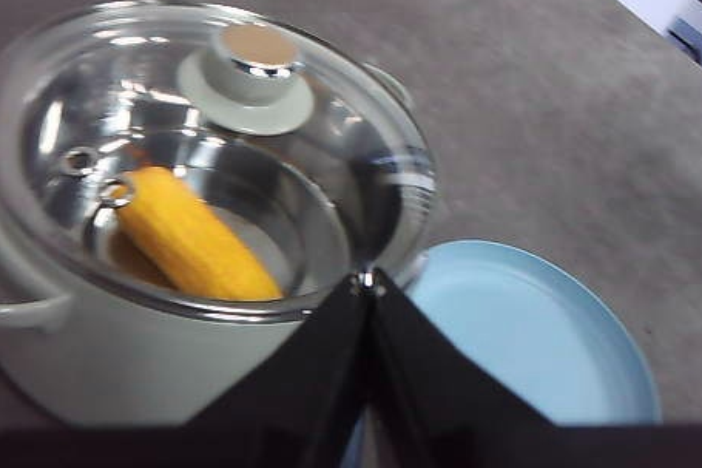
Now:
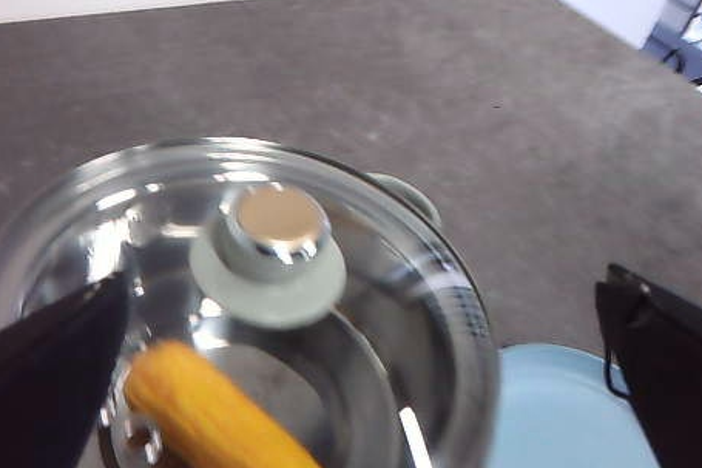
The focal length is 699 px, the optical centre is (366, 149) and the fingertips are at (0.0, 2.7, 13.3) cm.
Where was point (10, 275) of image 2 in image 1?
[25, 77]
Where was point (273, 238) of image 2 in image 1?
[250, 59]
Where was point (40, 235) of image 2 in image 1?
[54, 56]
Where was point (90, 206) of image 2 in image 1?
[101, 42]
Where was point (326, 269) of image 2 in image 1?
[295, 99]
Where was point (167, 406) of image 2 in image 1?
[146, 213]
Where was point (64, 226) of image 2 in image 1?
[77, 52]
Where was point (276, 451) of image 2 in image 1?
[235, 256]
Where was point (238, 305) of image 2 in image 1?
[214, 112]
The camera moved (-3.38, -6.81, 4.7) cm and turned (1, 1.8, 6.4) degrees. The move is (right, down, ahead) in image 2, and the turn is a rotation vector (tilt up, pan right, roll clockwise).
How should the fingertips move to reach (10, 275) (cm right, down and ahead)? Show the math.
Match in image 1: (25, 77)
Lens distortion: small
Without the rotation = (25, 77) rotated by (-1, -1.8, -6.4) degrees = (-8, 128)
Disparity in y = 128 - 275 = -147 px
Pixels from centre = 128 - 149 = -21 px
Depth = (focal length × move down - pixels from centre × move ahead) / disparity = (699 × (-6.81) - (-21) × 4.7) / (-147) = (-4760.19 - (-98.7)) / (-147) = -4661.49 / (-147) = 31.7 cm
Right of the camera = (x - centre x) × depth / focal length = (10 - 366) × 31.7 / 699 = -16.1 cm
Down from the camera = (y - centre y) × depth / focal length = (275 - 149) × 31.7 / 699 = 5.7 cm
Offset = (right, down, depth) - fingertips = (-16.1, 5.7, 31.7) - (0.0, 2.7, 13.3) = (-16.1, 3.0, 18.4) cm
If I closed now, would that point be between the fingertips? no
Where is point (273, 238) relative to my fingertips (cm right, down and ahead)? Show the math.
Match in image 1: (250, 59)
Lens distortion: small
Without the rotation = (250, 59) rotated by (-1, -1.8, -6.4) degrees = (219, 86)
Disparity in y = 86 - 238 = -152 px
Pixels from centre = 86 - 149 = -63 px
Depth = (focal length × move down - pixels from centre × move ahead) / disparity = (699 × (-6.81) - (-63) × 4.7) / (-152) = (-4760.19 - (-296.1)) / (-152) = -4464.09 / (-152) = 29.4 cm
Right of the camera = (x - centre x) × depth / focal length = (273 - 366) × 29.4 / 699 = -3.9 cm
Down from the camera = (y - centre y) × depth / focal length = (238 - 149) × 29.4 / 699 = 3.7 cm
Offset = (right, down, depth) - fingertips = (-3.9, 3.7, 29.4) - (0.0, 2.7, 13.3) = (-3.9, 1.0, 16.1) cm
If I closed now, would that point be between the fingertips? no
